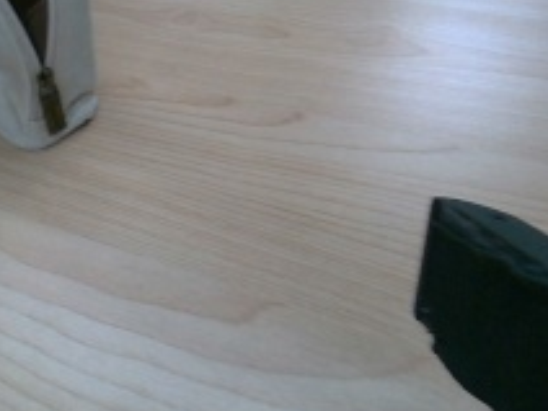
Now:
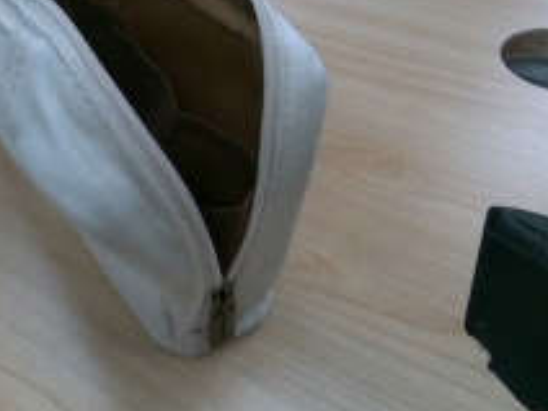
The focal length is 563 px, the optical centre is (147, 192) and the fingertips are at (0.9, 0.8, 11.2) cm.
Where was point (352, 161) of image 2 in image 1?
[159, 17]
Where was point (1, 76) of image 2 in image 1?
out of view
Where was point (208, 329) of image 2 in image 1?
[44, 117]
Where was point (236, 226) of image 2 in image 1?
[40, 21]
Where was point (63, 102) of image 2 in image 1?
out of view
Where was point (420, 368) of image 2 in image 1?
[201, 128]
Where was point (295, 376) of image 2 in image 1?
[116, 147]
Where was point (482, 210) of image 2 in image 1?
[249, 33]
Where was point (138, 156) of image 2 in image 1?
out of view
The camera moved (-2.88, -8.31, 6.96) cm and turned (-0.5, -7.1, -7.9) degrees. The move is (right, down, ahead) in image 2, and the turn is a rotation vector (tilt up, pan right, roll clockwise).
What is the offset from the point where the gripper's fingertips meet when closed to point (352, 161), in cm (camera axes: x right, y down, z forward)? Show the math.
In image 1: (159, 17)
Lens distortion: small
Without the rotation = (159, 17) rotated by (0.5, 7.1, 7.9) degrees = (254, 17)
Shift in y = 17 − 161 = -144 px
Pixels from centre = 17 − 192 = -175 px
Depth = (focal length × move down − pixels from centre × move ahead) ÷ shift = (563 × (-8.31) − (-175) × 6.96) ÷ (-144) = (-4678.53 − (-1218)) ÷ (-144) = -3460.53 ÷ (-144) = 24.0 cm
Right of the camera = (x − centre x) × depth ÷ focal length = (352 − 147) × 24.0 ÷ 563 = 8.7 cm
Down from the camera = (y − centre y) × depth ÷ focal length = (161 − 192) × 24.0 ÷ 563 = -1.3 cm
Offset = (right, down, depth) − fingertips = (8.7, -1.3, 24.0) − (0.9, 0.8, 11.2) = (7.8, -2.1, 12.8) cm
If I closed now, would that point be between the fingertips? no
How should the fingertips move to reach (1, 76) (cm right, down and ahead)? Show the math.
In image 1: out of view, so can't triangulate
Depth by eye ≈ 15.1 cm
Right of the camera = (x − centre x) × depth ÷ focal length = (1 − 147) × 15.1 ÷ 563 = -3.9 cm
Down from the camera = (y − centre y) × depth ÷ focal length = (76 − 192) × 15.1 ÷ 563 = -3.1 cm
Offset = (right, down, depth) − fingertips = (-3.9, -3.1, 15.1) − (0.9, 0.8, 11.2) = (-4.8, -3.9, 3.9) cm
If I closed now, would that point be between the fingertips? no
